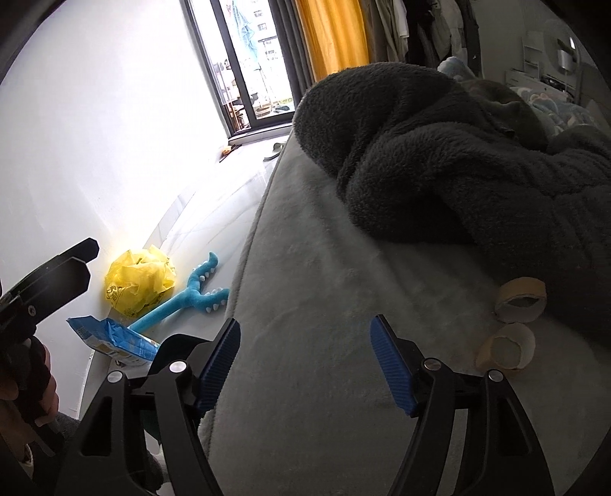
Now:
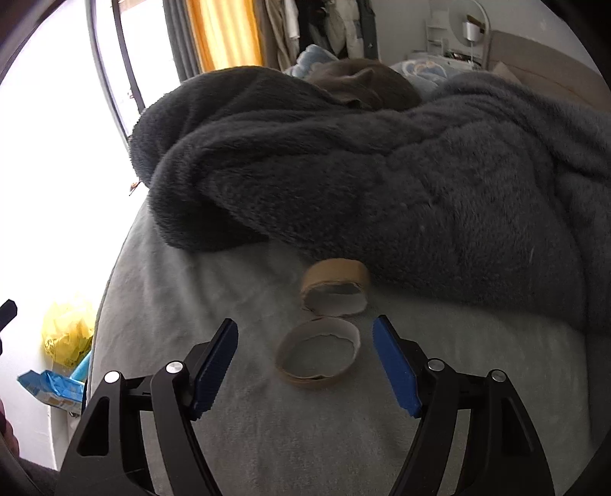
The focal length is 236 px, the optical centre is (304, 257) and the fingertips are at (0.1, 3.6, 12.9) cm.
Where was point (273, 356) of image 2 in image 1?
[472, 352]
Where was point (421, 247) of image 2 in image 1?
[575, 281]
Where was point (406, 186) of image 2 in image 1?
[569, 231]
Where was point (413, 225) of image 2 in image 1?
[574, 264]
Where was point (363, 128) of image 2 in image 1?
[538, 169]
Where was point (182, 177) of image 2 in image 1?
[428, 168]
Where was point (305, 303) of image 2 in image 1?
[497, 308]
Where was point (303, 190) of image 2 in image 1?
[525, 217]
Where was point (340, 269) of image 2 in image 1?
[537, 287]
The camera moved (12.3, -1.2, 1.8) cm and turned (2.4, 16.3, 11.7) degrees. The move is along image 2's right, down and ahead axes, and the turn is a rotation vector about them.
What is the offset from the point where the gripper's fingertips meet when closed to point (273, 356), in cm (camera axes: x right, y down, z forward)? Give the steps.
In image 1: (472, 352)
Lens distortion: too large to triangulate
Depth by eye ≈ 15.1 cm
Right of the camera ≈ -2.1 cm
Down from the camera ≈ 6.9 cm
Offset = (right, down, depth) − fingertips = (-2.1, 6.9, 15.1) − (0.1, 3.6, 12.9) = (-2.2, 3.3, 2.2) cm
Would closing now pinch that exact spot? no
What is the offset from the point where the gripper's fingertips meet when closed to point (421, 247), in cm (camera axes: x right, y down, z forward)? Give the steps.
In image 1: (575, 281)
Lens distortion: too large to triangulate
Depth by eye ≈ 14.0 cm
Right of the camera ≈ 7.6 cm
Down from the camera ≈ -0.7 cm
Offset = (right, down, depth) − fingertips = (7.6, -0.7, 14.0) − (0.1, 3.6, 12.9) = (7.5, -4.3, 1.1) cm
Would closing now pinch that exact spot? no
